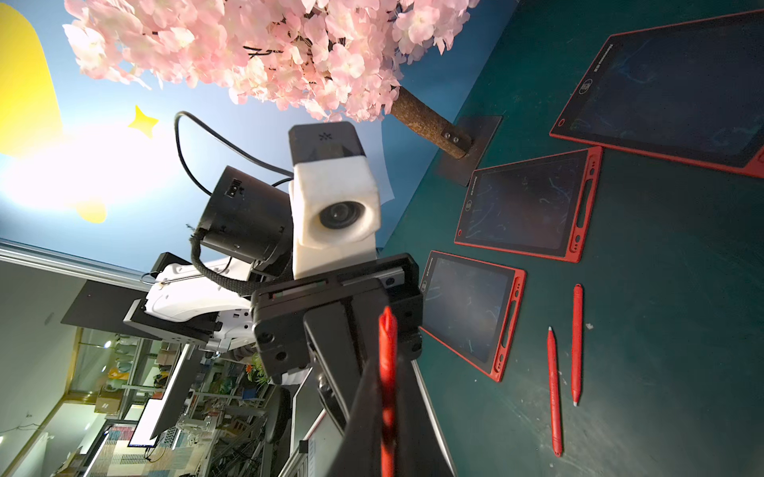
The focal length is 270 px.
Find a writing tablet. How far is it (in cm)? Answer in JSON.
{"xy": [529, 201], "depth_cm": 40.4}
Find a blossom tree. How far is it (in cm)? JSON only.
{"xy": [316, 55], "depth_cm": 38.0}
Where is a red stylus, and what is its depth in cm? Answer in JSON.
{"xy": [550, 335], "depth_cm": 31.7}
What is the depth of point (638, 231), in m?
0.280
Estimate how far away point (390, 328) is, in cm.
8.3
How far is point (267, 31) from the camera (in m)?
0.336
